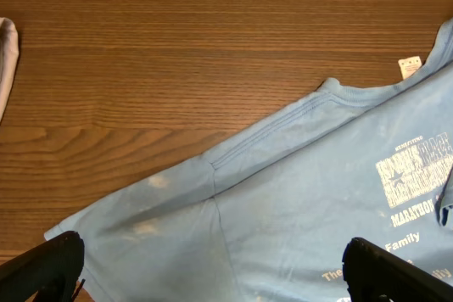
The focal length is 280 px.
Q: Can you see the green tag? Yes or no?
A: No.
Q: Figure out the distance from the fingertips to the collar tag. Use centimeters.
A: roughly 33.2 cm
